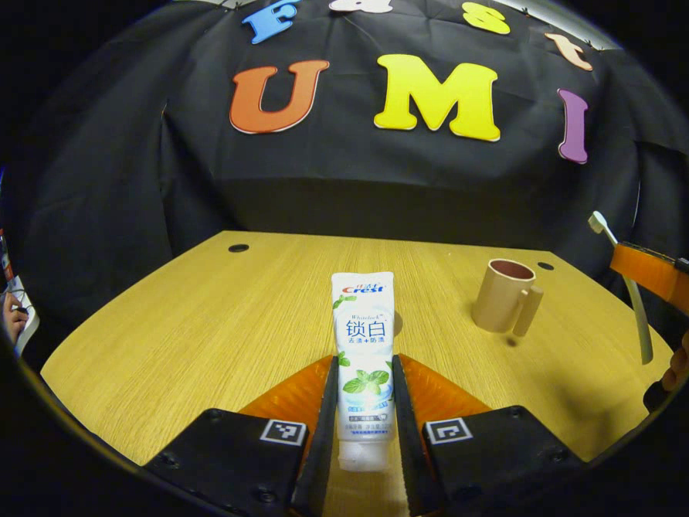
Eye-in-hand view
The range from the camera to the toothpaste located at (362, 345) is 125 millimeters.
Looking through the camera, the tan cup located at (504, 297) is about 262 millimeters away.
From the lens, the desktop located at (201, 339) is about 266 millimeters away.
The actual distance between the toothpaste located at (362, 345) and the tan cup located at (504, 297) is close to 236 millimeters.
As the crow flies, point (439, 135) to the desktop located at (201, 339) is 690 millimeters.
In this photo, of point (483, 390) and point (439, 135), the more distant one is point (439, 135).
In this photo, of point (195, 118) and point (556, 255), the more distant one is point (556, 255).
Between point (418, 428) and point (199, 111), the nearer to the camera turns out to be point (418, 428).
